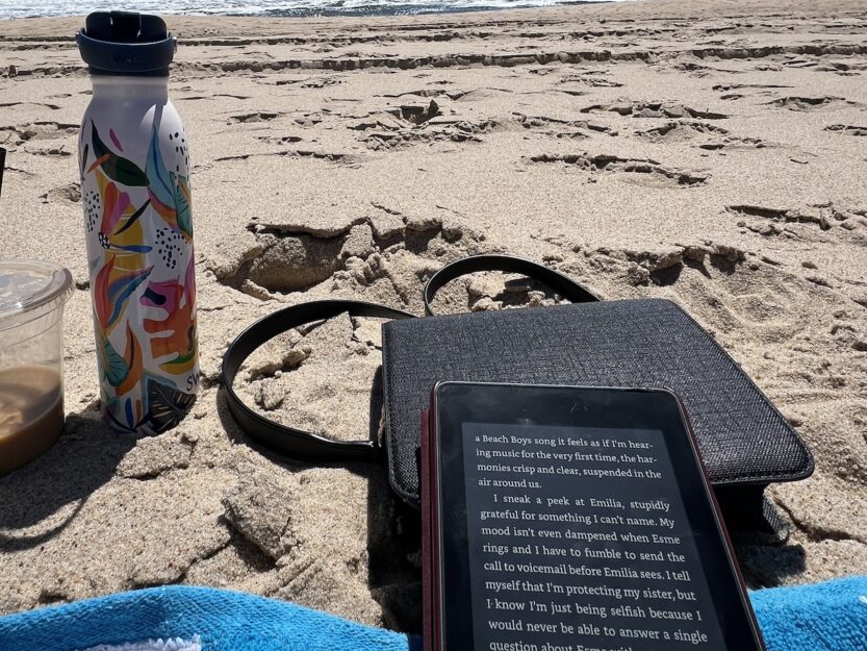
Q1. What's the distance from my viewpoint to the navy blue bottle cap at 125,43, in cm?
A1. 47.7 cm

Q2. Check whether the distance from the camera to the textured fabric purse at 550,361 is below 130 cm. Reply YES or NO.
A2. YES

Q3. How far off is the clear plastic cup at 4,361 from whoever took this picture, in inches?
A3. 21.1 in

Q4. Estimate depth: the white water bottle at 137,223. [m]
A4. 0.516 m

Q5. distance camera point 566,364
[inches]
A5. 20.9 in

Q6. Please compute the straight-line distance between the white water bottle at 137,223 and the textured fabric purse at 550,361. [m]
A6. 0.248 m

